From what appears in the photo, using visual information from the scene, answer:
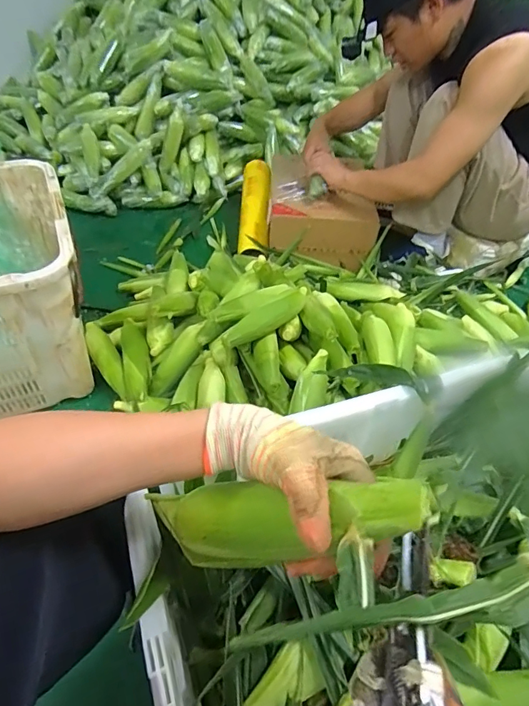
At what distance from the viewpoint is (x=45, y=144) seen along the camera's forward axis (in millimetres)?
1677

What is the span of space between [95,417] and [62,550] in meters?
0.131

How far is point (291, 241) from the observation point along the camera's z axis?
1.291 m

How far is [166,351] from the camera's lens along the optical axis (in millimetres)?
1028

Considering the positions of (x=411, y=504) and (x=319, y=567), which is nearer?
(x=411, y=504)

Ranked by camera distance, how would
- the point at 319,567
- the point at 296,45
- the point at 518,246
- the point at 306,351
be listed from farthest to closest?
the point at 296,45 > the point at 518,246 > the point at 306,351 > the point at 319,567

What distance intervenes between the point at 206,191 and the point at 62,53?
31.96 inches

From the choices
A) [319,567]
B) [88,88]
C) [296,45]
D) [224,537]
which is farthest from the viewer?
[296,45]

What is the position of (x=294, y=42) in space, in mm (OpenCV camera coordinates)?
(119, -1202, 1773)

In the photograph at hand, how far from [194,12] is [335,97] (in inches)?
25.03

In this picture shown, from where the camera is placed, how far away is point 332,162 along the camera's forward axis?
130.2 cm

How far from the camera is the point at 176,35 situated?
158.6 centimetres

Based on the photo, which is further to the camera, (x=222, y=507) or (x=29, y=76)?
(x=29, y=76)

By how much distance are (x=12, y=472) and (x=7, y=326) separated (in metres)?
0.590

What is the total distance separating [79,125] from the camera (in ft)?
5.351

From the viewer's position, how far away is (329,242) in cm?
127.7

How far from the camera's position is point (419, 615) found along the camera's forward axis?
227mm

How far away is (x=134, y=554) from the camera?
423 millimetres

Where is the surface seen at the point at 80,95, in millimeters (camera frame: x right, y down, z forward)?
(-651, -907, 1619)

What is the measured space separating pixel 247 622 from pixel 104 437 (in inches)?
11.45

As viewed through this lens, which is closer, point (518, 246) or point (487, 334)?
point (487, 334)

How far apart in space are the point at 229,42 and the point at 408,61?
0.868 meters

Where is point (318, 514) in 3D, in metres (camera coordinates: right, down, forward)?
(0.032, 0.096, 0.263)
